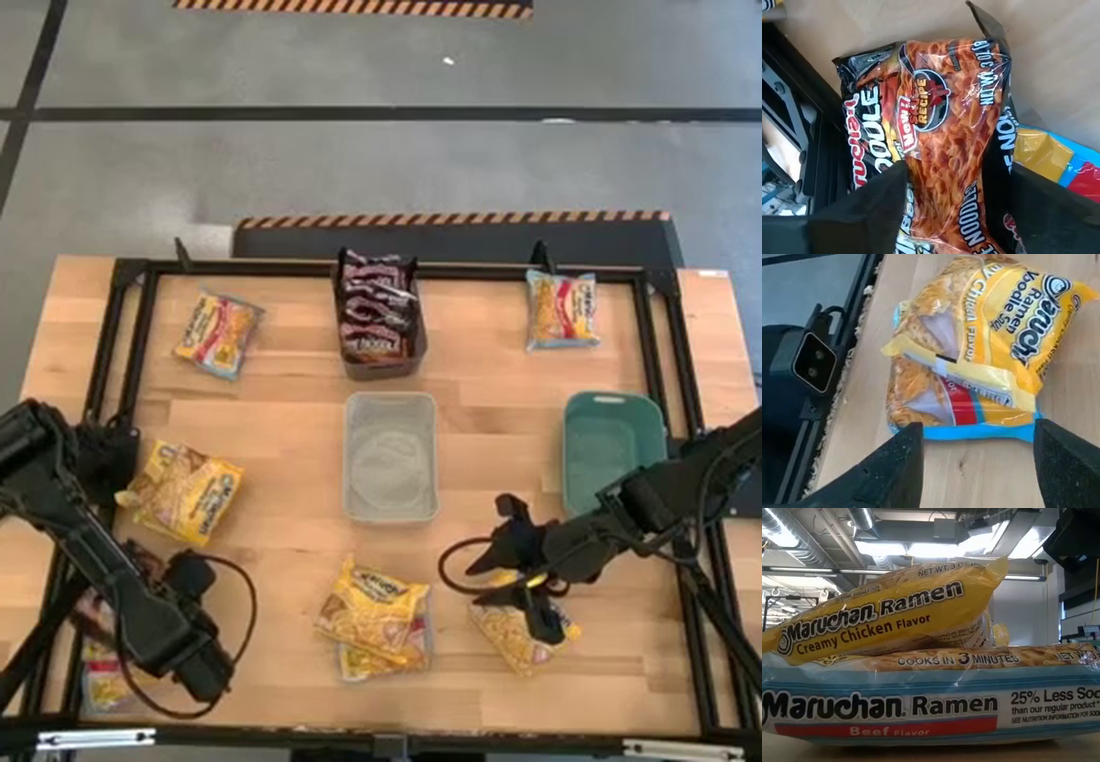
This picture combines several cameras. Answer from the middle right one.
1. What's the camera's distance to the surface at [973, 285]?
23.5 centimeters.
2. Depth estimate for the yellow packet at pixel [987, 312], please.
22.6 centimeters.
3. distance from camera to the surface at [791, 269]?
200.2 centimeters.
